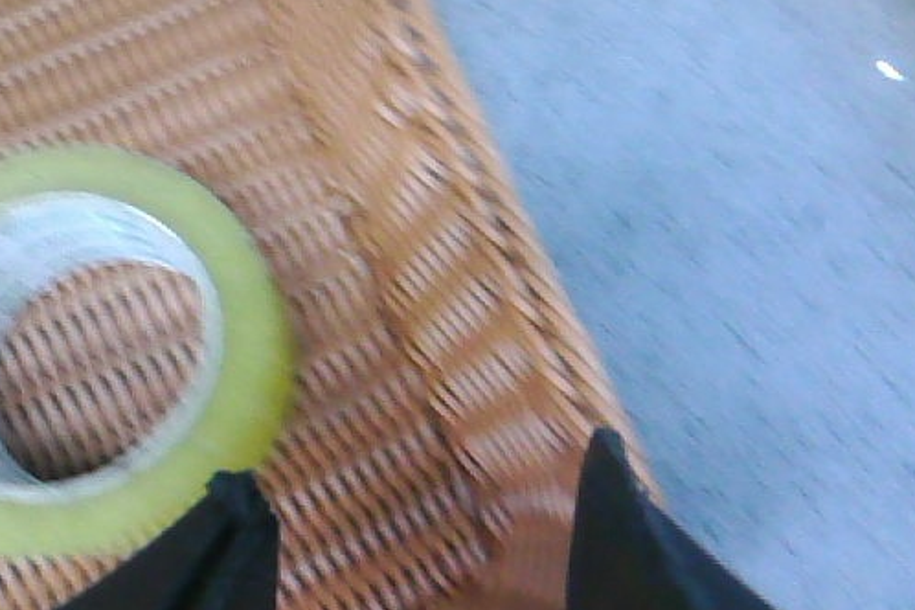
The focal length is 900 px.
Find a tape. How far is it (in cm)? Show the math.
Position in the image: (83, 489)
Edge pixels: (72, 147), (72, 553)
Span in the image = 553 - 147 = 406 px
Real span ≈ 10.9 cm
Distance from the camera = focal length * real span / span in the image = 900 * 10.9 / 406 = 24.2 cm
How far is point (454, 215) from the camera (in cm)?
25.1
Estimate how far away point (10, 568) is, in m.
0.273
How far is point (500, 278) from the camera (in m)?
0.242
